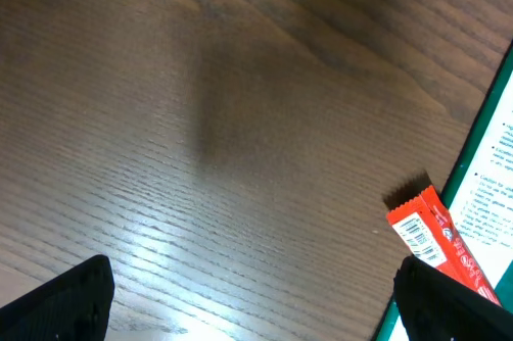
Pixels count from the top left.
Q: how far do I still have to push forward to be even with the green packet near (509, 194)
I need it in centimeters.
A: 9.5 centimetres
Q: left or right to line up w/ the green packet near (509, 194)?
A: right
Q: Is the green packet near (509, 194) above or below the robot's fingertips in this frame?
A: above
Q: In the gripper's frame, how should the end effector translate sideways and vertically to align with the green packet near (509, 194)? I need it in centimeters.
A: 15.3 centimetres to the right, 3.3 centimetres down
